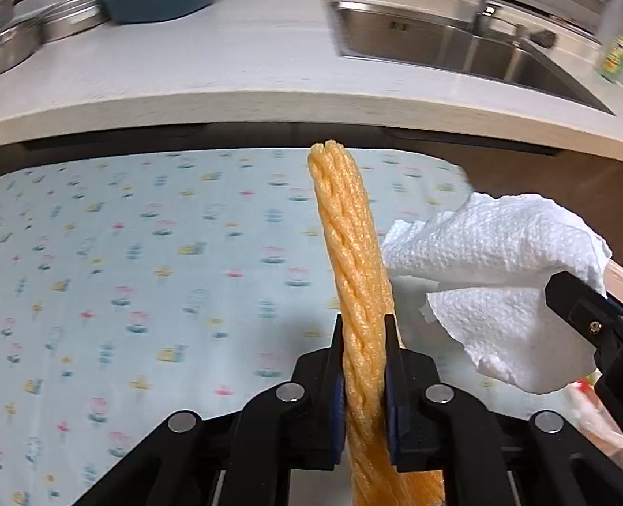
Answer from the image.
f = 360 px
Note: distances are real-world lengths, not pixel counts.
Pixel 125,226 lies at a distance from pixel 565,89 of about 85.0 centimetres.
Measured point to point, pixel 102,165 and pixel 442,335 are 41.0 centimetres apart.
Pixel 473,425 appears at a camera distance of 6.2 centimetres.
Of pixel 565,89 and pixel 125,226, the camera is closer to pixel 125,226.
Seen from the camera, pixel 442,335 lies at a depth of 25.7 centimetres.
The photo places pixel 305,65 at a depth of 39.9 centimetres.
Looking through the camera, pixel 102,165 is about 37.0 centimetres away.
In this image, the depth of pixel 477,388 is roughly 22.8 centimetres.
